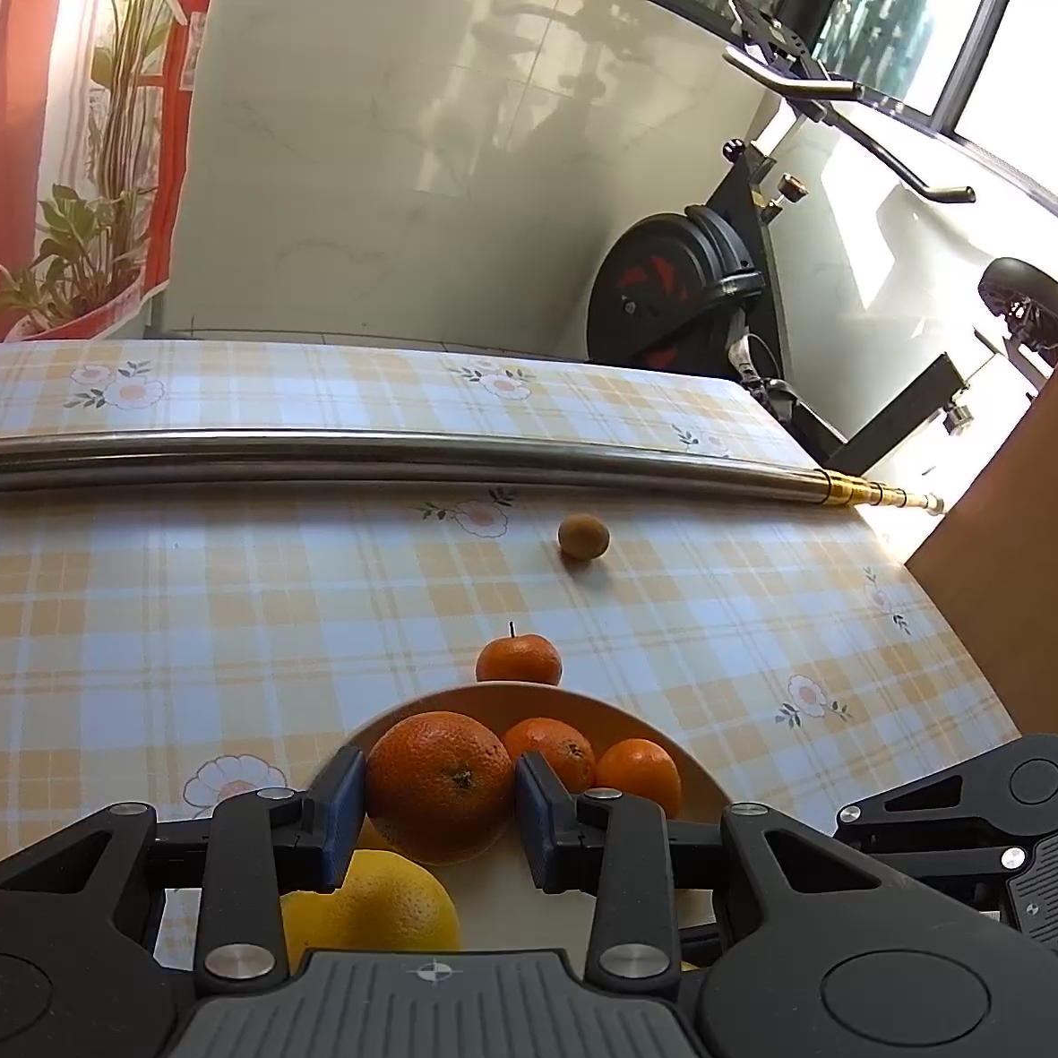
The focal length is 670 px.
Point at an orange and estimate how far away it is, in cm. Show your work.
Location: (436, 774)
Edges: (439, 711), (439, 863)
Size in pixels = 863 - 711 = 152 px
Physical size: about 3.4 cm
Depth = focal length * physical size / size in pixels = 670 * 3.4 / 152 = 15.0 cm
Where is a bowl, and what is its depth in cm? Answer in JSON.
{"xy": [501, 907], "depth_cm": 22.7}
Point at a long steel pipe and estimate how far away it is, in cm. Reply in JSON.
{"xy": [192, 454], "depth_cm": 31.5}
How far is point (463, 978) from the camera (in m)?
0.059
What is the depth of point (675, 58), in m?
1.068
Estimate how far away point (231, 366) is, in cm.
42.0
